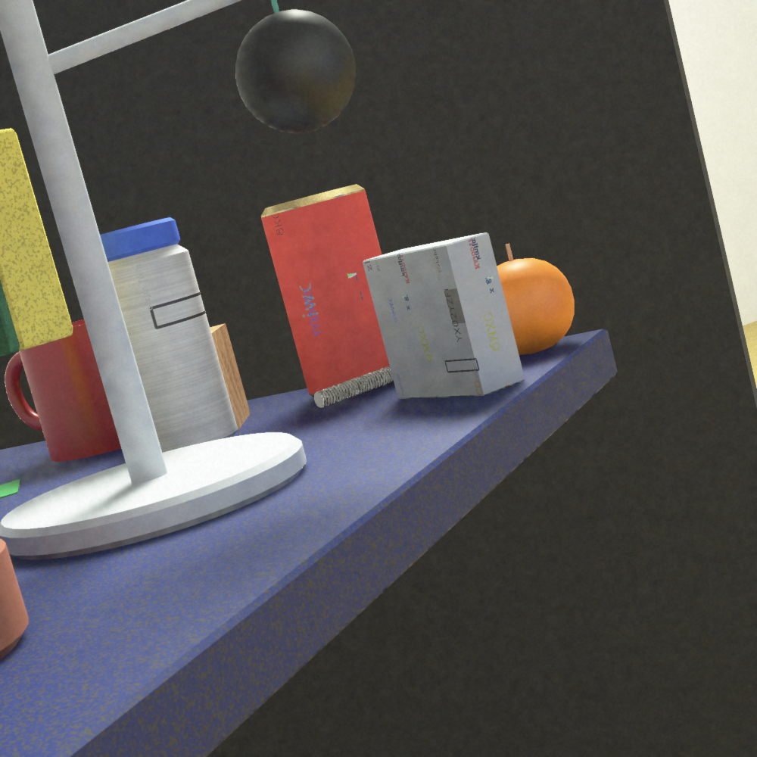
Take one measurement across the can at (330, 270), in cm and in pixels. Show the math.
Physical size: about 11.1 cm
Endpoints: (310, 196), (359, 376)
Size in pixels = sqrt((359 - 310)^2 + (376 - 196)^2) = 187 px
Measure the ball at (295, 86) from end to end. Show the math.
Physical size: about 5.6 cm
Endpoints: (295, 9), (295, 132)
Size in pixels = 132 - 9 = 123 px
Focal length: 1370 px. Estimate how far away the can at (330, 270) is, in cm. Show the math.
Distance from the camera = focal length * physical size / size in pixels = 1370 * 11.1 / 187 = 81.3 cm
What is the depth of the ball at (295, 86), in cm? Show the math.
Distance from the camera = focal length * physical size / size in pixels = 1370 * 5.6 / 123 = 62.4 cm
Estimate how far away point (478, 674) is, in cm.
132.2
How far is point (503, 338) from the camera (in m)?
0.71
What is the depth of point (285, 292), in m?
0.84
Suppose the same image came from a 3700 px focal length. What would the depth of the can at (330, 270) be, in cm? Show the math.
Distance from the camera = focal length * physical size / size in pixels = 3700 * 11.1 / 187 = 219.6 cm
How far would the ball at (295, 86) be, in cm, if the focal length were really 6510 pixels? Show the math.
Distance from the camera = focal length * physical size / size in pixels = 6510 * 5.6 / 123 = 296.4 cm
